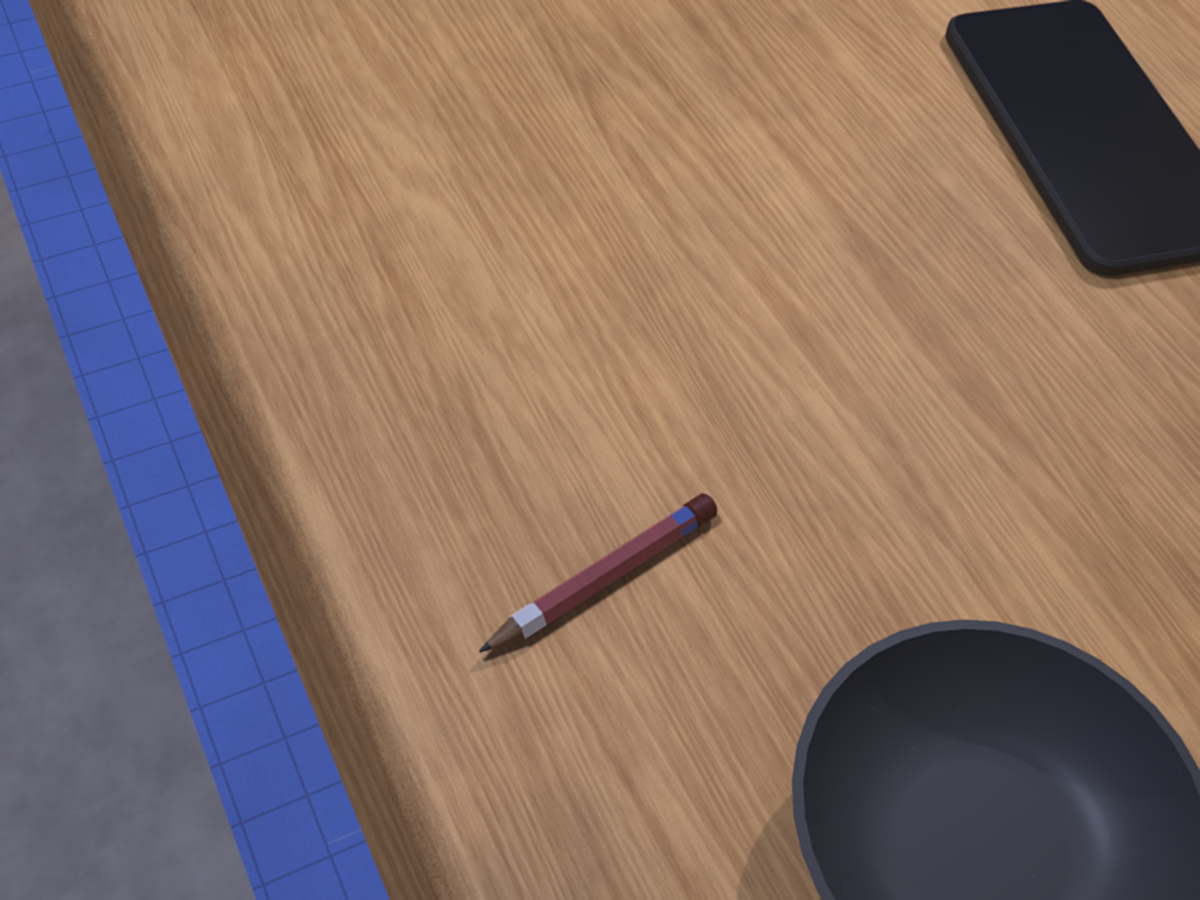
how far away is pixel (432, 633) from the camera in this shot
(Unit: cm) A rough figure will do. 42
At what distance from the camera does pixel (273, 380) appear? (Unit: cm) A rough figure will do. 47
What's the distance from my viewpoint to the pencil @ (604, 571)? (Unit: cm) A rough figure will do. 43
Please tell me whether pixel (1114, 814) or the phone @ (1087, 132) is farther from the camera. phone @ (1087, 132)
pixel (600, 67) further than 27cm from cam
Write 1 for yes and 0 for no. 1
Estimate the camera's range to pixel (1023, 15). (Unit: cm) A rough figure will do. 60
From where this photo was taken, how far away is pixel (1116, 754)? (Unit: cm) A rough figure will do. 40
